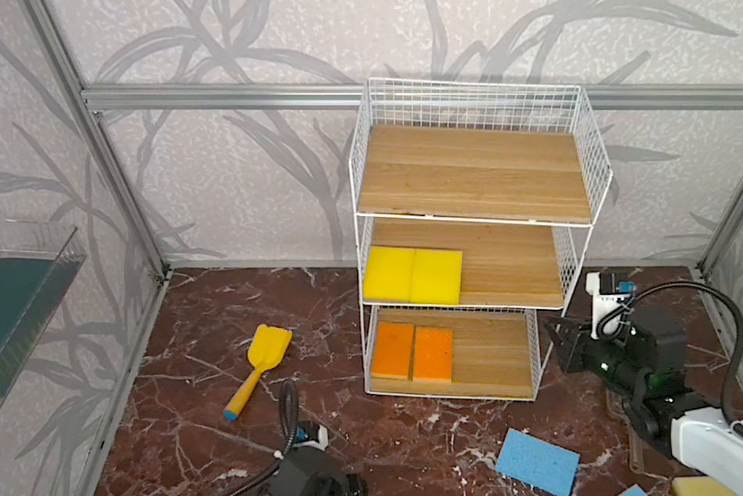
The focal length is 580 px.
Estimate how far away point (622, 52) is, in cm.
93.9
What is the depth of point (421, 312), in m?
1.143
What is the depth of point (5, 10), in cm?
81.2
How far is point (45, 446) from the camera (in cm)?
91.0
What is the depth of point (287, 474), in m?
0.644
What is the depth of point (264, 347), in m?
1.092
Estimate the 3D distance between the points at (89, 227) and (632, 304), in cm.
91.8
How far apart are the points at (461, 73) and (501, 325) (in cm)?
46.4
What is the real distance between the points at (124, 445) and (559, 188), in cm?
80.9
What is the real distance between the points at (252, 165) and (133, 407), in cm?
49.2
